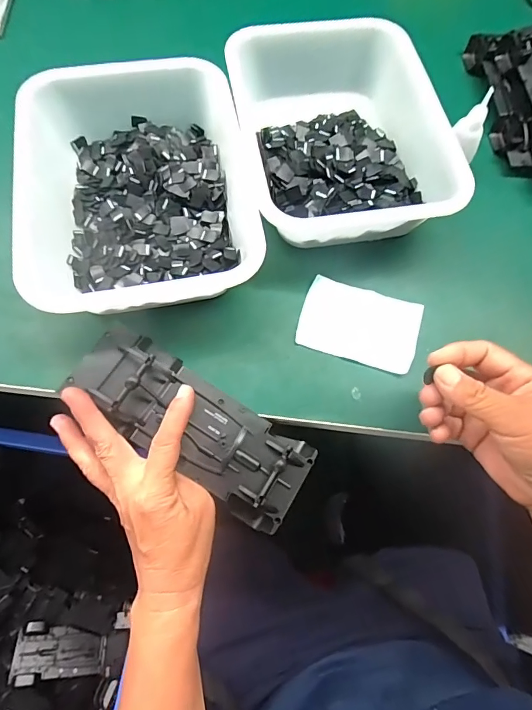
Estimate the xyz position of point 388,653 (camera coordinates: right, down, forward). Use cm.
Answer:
(10.7, 26.1, 35.6)

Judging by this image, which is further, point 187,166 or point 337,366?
point 187,166

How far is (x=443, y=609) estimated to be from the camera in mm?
387

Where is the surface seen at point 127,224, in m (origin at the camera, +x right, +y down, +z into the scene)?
(-0.127, -0.119, 0.371)

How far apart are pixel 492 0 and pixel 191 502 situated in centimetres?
73.8

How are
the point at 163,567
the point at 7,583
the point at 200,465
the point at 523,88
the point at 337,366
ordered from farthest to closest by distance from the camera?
the point at 7,583
the point at 523,88
the point at 337,366
the point at 200,465
the point at 163,567

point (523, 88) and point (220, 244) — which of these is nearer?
point (220, 244)

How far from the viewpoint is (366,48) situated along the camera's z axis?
0.422 metres

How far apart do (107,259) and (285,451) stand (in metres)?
0.223

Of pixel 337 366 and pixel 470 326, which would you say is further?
pixel 470 326

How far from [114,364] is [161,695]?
0.726 feet

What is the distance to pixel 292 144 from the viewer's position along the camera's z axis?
1.363ft

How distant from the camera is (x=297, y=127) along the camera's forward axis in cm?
42.7

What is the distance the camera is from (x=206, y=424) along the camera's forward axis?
31.7 centimetres

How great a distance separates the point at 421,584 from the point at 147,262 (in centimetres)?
41.9

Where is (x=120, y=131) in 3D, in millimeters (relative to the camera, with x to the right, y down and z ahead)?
(-149, -229, 418)

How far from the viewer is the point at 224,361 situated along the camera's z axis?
348mm

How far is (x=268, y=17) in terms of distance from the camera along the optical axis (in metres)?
0.549

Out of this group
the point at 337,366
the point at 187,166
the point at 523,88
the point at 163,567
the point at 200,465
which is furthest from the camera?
the point at 523,88

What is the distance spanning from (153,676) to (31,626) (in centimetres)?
55.8

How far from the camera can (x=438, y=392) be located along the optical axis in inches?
11.07

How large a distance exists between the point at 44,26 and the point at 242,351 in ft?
1.546

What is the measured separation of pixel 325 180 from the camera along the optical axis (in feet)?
1.289
